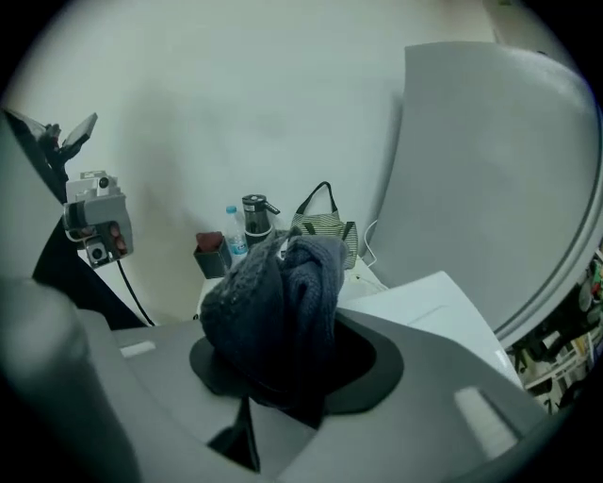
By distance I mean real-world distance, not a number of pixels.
point-to-point distance the spot at (233, 226)–the spot at (352, 238) - 39.2 cm
direct distance the spot at (228, 167)–the spot at (400, 172) - 51.6 cm
the spot at (233, 226)/the spot at (263, 201) closer to camera - The spot at (263, 201)
viewer distance to the spot at (400, 172) - 35.9 cm
the spot at (352, 238) camera distance - 44.2 cm
the spot at (228, 167) camera distance - 36.6 cm
the spot at (282, 170) depth estimate - 40.9 cm
distance from camera to the spot at (218, 192) - 39.8 cm
